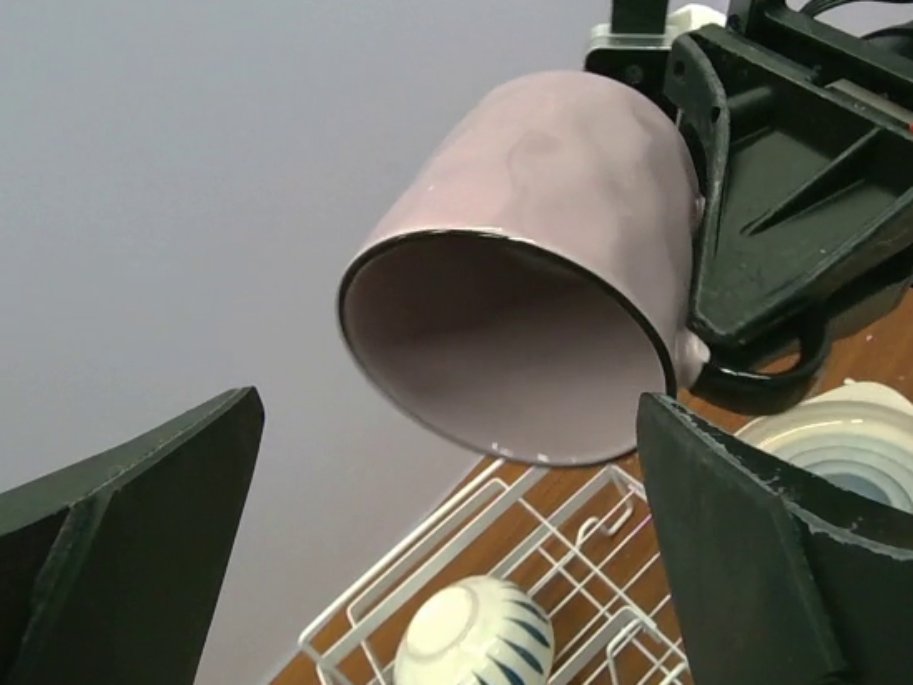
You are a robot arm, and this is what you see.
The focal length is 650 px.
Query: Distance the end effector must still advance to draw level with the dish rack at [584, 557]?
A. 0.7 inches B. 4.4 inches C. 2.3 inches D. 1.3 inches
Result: B. 4.4 inches
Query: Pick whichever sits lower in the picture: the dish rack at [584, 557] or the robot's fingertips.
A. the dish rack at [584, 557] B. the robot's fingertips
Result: A. the dish rack at [584, 557]
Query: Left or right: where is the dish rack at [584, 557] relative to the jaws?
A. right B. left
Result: A. right
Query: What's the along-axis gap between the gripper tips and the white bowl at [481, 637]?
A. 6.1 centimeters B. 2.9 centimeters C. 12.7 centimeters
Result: B. 2.9 centimeters
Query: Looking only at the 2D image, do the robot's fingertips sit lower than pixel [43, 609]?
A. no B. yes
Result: A. no
